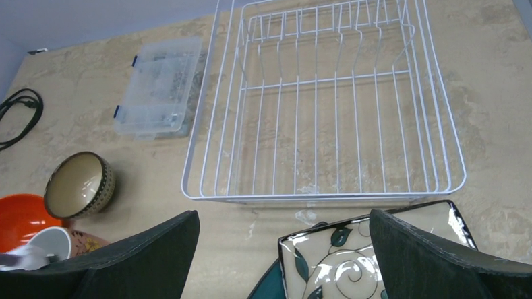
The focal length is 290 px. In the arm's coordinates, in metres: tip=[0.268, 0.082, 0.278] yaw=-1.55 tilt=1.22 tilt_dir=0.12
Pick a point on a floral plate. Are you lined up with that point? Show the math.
Floral plate: at (328, 258)
Going straight down, the gripper lands at: (335, 255)
Offset right in the picture ≈ -0.009 m
Offset up in the picture ≈ -0.004 m
Picture right, in the arm's axes = (cos(yaw), sin(yaw)) = (cos(-1.55), sin(-1.55)) = (0.021, -1.000)
Picture up, in the arm's axes = (-sin(yaw), cos(yaw)) = (1.000, 0.021)
Move = offset right × picture right + offset up × picture up = -0.009 × (0.021, -1.000) + (-0.004) × (1.000, 0.021) = (-0.004, 0.009) m
Goal = tip + move = (0.268, 0.082) + (-0.004, 0.009) = (0.264, 0.091) m
Length of the move = √((-0.004)² + 0.009²) = 0.010 m
Lined up (within 0.02 m)? 0.010 < 0.02, so yes
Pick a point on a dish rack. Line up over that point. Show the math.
Dish rack: at (323, 122)
Going straight down, the gripper lands at: (335, 255)
Offset right in the picture ≈ -0.006 m
Offset up in the picture ≈ 0.203 m
Picture right, in the arm's axes = (cos(yaw), sin(yaw)) = (cos(-1.55), sin(-1.55)) = (0.021, -1.000)
Picture up, in the arm's axes = (-sin(yaw), cos(yaw)) = (1.000, 0.021)
Move = offset right × picture right + offset up × picture up = -0.006 × (0.021, -1.000) + 0.203 × (1.000, 0.021) = (0.203, 0.010) m
Goal = tip + move = (0.268, 0.082) + (0.203, 0.010) = (0.471, 0.092) m
Length of the move = √(0.203² + 0.010²) = 0.203 m
Lined up before the move (within 0.02 m)? 0.203 ≥ 0.02, so no
